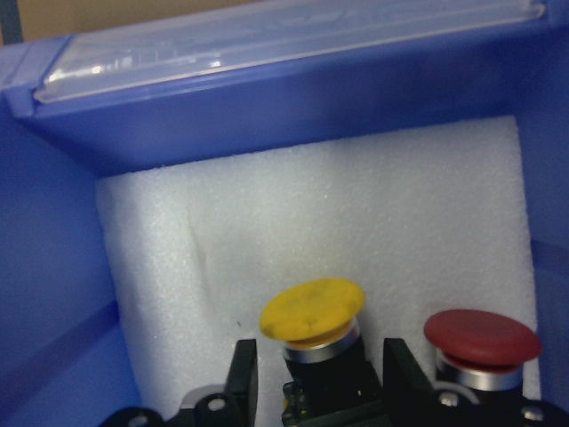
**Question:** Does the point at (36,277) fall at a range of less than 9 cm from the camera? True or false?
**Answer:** False

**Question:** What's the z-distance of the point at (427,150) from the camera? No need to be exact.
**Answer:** 17 cm

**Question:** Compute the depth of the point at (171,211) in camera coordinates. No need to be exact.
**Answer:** 17 cm

